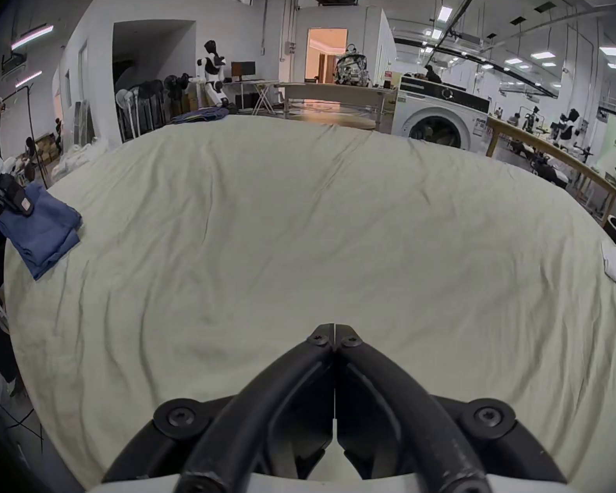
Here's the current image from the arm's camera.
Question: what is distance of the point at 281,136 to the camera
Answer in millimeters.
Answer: 631 mm

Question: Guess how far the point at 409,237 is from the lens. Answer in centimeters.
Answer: 28.1 cm

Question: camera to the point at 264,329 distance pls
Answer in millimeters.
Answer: 195 mm

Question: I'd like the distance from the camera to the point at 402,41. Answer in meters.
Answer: 4.580 m

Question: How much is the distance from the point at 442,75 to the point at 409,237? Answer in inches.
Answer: 310.3 in

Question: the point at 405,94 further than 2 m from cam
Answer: no

